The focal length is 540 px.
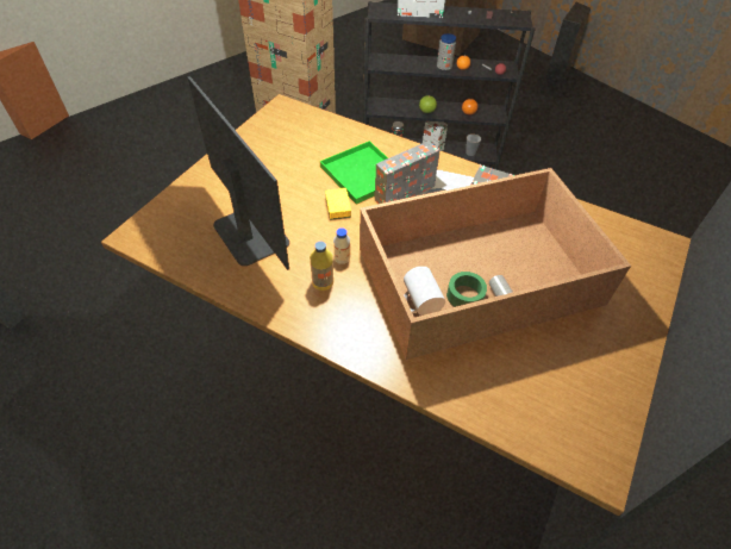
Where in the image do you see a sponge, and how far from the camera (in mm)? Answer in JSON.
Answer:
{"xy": [338, 204], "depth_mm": 1691}

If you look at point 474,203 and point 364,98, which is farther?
point 364,98

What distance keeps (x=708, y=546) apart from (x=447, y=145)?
2049 mm

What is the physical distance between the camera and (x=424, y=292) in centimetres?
139.3

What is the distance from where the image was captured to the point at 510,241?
64.88 inches

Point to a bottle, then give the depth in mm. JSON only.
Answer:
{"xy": [322, 267], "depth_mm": 1439}

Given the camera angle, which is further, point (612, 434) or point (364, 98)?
point (364, 98)

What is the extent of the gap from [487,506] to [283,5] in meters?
2.42

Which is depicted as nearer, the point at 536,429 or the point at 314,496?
the point at 536,429

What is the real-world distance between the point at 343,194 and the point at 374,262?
1.141ft

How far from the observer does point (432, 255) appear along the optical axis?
1.60 meters

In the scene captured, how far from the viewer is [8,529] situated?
73.00 inches

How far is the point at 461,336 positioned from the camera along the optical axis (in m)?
1.38

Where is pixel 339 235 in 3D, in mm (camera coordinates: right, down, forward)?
(-72, -110, 1501)

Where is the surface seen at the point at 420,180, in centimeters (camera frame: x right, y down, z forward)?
(17.8, -30.4, 173.1)

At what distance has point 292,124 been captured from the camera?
2010 mm

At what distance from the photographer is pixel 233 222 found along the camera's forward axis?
1.67 meters

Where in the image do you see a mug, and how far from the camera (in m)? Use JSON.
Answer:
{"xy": [423, 291], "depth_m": 1.396}

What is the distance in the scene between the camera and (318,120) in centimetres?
202.7

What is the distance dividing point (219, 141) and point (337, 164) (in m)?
0.50
